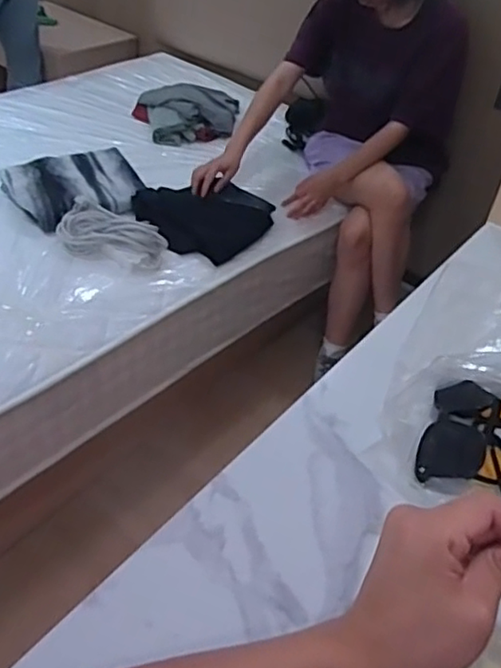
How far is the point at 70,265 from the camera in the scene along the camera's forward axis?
4.567 ft

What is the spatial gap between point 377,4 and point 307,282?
2.496 feet

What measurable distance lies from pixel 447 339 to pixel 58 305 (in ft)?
2.90

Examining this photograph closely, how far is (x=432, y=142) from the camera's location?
178.3 cm

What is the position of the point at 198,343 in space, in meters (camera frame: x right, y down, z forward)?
(-0.129, 0.022, 1.555)

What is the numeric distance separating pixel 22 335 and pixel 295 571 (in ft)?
2.98

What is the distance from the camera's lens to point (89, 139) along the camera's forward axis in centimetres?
182.8

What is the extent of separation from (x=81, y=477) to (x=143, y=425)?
194mm

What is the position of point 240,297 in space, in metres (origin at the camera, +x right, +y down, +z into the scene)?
(-0.026, -0.095, 1.601)

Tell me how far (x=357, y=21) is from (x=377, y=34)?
6.6cm

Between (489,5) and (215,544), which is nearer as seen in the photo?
(215,544)

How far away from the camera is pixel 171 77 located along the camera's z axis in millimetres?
2420

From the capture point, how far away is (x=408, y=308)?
2.327ft

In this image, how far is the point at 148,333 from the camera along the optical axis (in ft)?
4.46

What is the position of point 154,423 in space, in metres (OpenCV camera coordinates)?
(-0.249, 0.230, 1.637)

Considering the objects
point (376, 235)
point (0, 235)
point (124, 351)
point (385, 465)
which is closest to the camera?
point (385, 465)

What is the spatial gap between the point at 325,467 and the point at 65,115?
1799 mm

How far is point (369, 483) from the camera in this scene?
53.5 centimetres

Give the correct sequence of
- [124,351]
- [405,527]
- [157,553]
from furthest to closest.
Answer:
1. [124,351]
2. [157,553]
3. [405,527]

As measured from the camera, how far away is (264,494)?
0.52 metres

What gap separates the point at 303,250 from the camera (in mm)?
1741

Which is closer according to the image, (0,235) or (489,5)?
(0,235)

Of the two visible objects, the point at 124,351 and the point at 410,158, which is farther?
the point at 410,158
